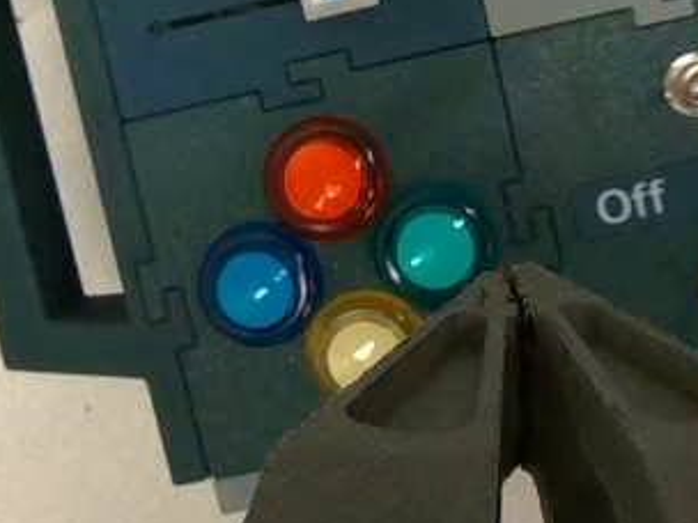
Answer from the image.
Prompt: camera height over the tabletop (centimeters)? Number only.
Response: 34.8

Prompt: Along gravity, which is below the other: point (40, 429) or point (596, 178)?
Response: point (40, 429)

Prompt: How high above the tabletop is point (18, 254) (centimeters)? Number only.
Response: 8.7

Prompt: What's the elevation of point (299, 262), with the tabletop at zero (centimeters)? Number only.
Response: 9.0

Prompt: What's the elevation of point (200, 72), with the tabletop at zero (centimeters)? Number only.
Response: 8.7

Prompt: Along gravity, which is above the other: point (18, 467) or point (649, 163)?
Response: point (649, 163)

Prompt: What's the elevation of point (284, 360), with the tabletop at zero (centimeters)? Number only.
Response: 8.7

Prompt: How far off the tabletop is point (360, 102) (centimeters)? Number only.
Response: 8.7

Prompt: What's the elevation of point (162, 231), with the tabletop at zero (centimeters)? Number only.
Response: 8.7

